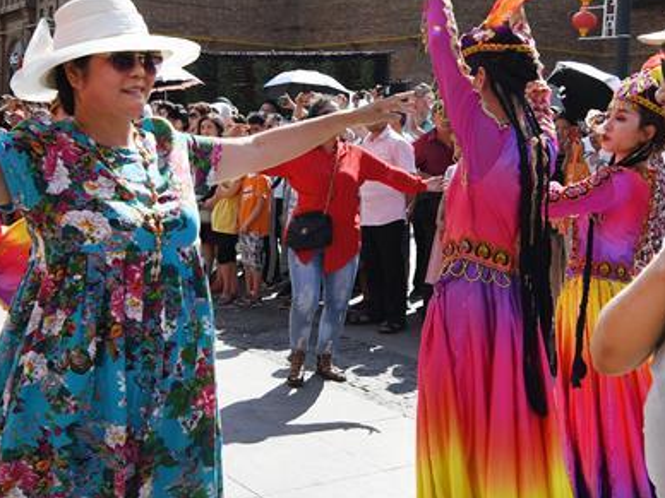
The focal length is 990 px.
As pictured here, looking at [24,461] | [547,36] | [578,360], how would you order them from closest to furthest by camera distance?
[24,461] < [578,360] < [547,36]

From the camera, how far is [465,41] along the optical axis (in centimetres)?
347

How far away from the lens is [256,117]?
1231 cm

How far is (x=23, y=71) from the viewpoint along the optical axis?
2645 mm

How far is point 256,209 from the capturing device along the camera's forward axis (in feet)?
34.0

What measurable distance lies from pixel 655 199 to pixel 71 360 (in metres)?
2.89

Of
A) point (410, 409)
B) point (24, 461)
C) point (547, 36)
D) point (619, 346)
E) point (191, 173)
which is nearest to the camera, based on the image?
point (619, 346)

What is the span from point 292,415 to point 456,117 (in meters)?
3.32

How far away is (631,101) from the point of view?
4015 mm

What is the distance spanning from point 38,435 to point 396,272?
7294 millimetres

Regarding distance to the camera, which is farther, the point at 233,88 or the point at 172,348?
the point at 233,88

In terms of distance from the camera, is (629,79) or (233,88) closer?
(629,79)

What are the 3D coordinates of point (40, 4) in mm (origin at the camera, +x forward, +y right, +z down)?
(29047, -8712, -7328)

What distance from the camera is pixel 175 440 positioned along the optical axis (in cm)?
251

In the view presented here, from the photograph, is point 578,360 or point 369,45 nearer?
point 578,360

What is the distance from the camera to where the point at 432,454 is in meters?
3.30

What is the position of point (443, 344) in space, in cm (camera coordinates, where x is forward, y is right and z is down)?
(338, 36, 32)

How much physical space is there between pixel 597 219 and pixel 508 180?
3.77 feet

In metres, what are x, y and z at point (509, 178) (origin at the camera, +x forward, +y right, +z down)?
(3.41, 0.57, -0.23)

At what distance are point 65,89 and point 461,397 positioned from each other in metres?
1.62

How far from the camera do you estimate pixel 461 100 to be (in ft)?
11.0

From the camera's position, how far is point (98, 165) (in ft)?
8.11

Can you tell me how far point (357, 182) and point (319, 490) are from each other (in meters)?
2.97
